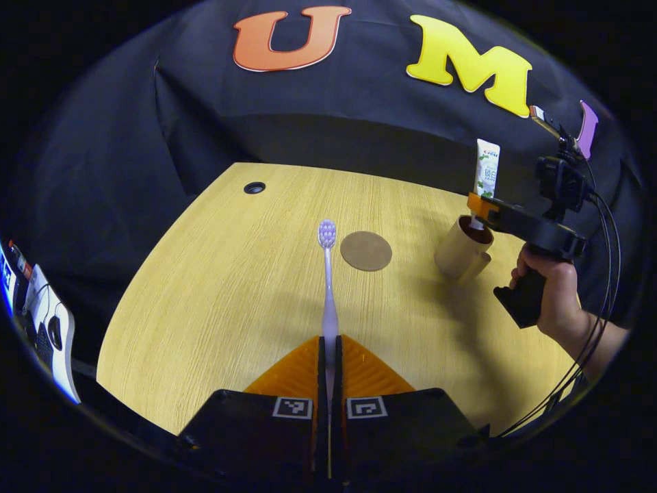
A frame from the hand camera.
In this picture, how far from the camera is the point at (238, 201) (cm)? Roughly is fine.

43 centimeters

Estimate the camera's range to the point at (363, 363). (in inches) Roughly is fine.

4 inches

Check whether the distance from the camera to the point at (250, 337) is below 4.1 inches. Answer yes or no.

no

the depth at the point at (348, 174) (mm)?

591 millimeters

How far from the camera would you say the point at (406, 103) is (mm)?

417 millimeters

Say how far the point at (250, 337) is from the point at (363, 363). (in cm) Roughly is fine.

18 centimeters

